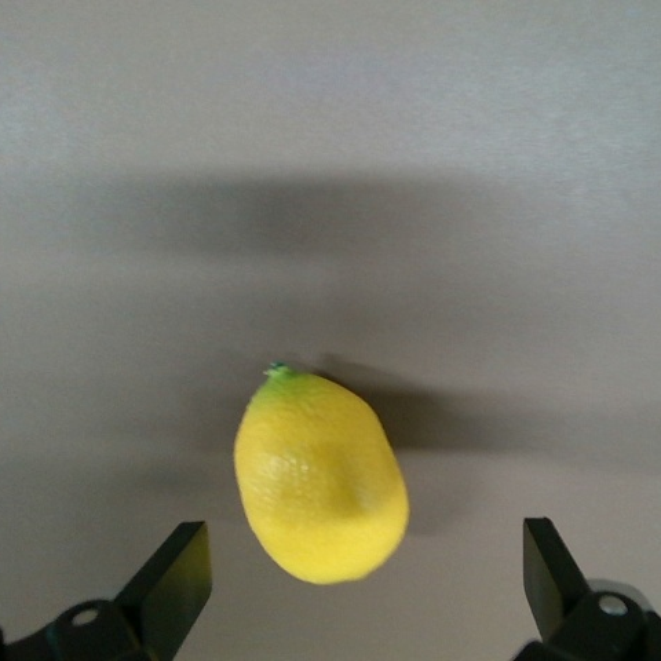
the lemon near [324, 496] forward separation from the fingertips along the approach axis (cm): 2.9
